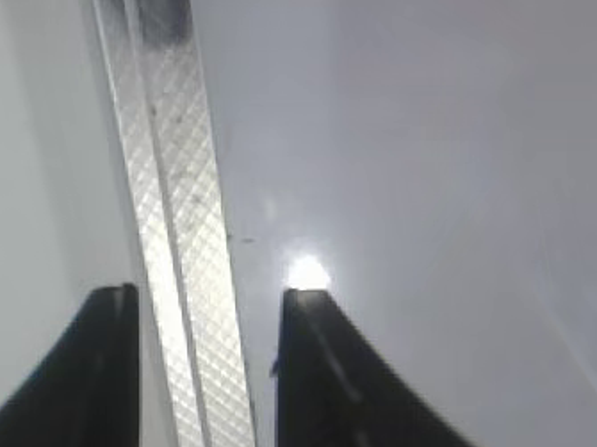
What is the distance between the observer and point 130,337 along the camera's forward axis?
10.3 cm

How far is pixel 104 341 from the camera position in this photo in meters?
0.099

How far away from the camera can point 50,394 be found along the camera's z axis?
8.8cm

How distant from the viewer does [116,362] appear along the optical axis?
0.096 metres
